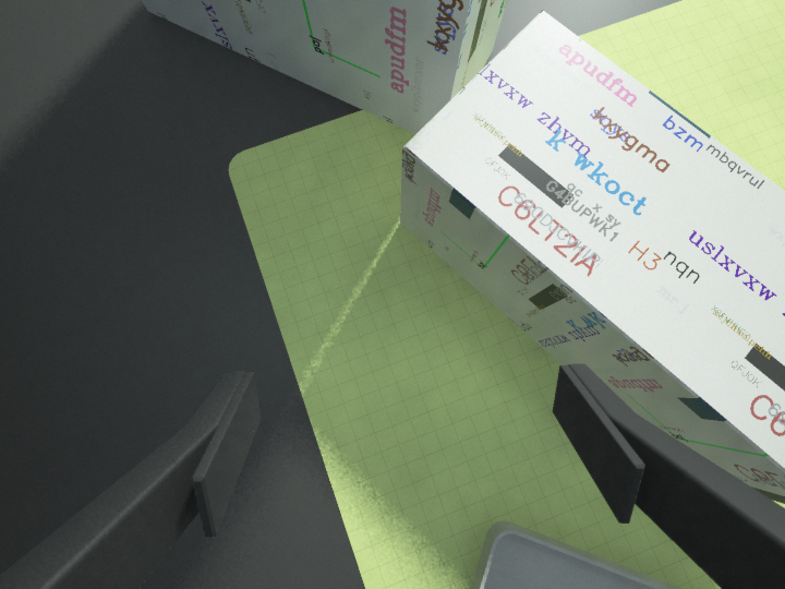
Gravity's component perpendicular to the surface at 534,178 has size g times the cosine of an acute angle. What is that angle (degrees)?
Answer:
0
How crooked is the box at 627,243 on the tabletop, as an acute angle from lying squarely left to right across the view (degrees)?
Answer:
43
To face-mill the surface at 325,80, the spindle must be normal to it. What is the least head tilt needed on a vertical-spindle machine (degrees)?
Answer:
90
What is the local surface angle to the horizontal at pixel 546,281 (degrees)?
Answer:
90
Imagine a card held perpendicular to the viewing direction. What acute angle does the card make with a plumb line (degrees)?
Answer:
79
